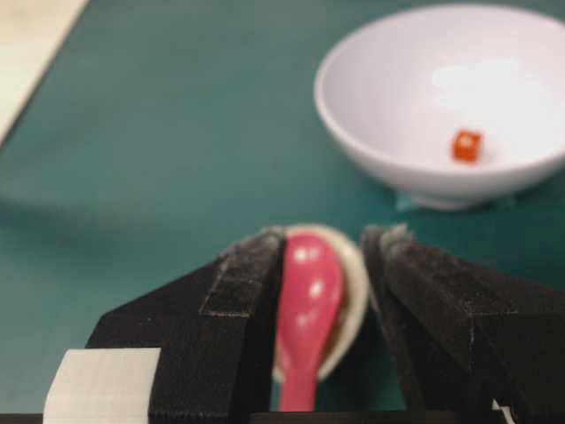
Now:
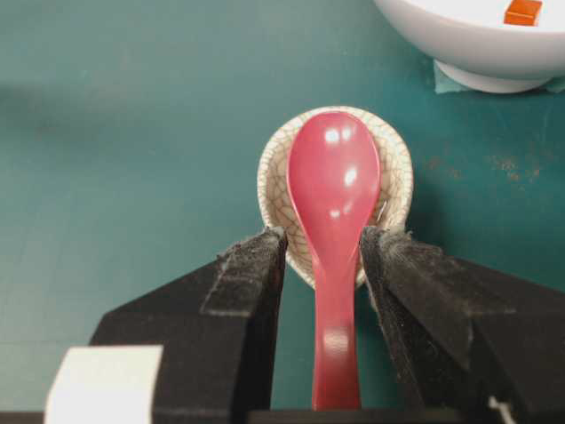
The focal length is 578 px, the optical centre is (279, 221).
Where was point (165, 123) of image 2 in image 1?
[169, 237]
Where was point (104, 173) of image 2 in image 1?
[116, 282]
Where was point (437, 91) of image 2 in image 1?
[398, 208]
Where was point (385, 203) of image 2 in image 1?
[346, 308]
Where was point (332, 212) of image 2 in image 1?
[300, 319]
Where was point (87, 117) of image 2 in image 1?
[104, 233]
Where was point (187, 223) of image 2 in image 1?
hidden
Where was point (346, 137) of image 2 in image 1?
[312, 255]
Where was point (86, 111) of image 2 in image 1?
[104, 227]
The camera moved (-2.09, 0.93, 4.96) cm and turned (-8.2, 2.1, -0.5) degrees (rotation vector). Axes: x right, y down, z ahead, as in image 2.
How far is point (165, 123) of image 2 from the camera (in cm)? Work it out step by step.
Same point in image 1: (169, 237)
Lens distortion: small
Without the rotation = (169, 237) rotated by (8.2, -2.1, 0.5) degrees = (146, 153)
Disparity in y = 153 − 123 = 30 px
Pixels from centre = 153 − 221 = -68 px
Depth = (focal length × move down − pixels from centre × move ahead) ÷ disparity = (578 × 0.93 − (-68) × 4.96) ÷ 30 = (537.54 − (-337.28)) ÷ 30 = 874.82 ÷ 30 = 29.2 cm
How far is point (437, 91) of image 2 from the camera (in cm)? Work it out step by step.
Same point in image 1: (398, 208)
Lens distortion: small
Without the rotation = (398, 208) rotated by (8.2, -2.1, 0.5) degrees = (378, 126)
Disparity in x = 378 − 437 = -59 px
Pixels from centre = 378 − 279 = 99 px
Depth = (focal length × move right − pixels from centre × move ahead) ÷ disparity = (578 × (-2.09) − 99 × 4.96) ÷ (-59) = (-1208.02 − 491.04) ÷ (-59) = -1699.06 ÷ (-59) = 28.8 cm
